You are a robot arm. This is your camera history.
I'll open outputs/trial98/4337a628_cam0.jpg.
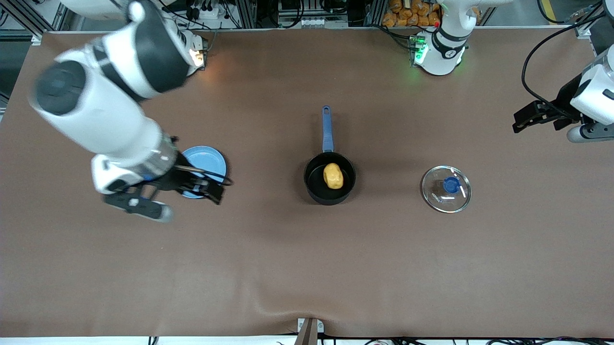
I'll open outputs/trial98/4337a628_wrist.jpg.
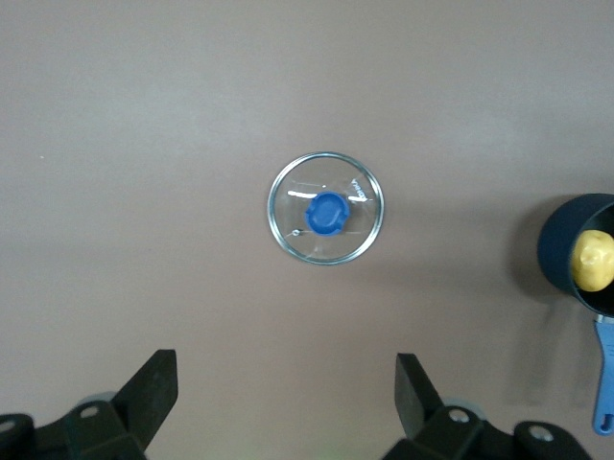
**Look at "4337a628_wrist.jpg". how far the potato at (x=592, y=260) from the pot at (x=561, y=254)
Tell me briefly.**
~0.041 meters

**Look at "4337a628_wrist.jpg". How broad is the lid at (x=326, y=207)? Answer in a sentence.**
It's about 0.174 meters across.

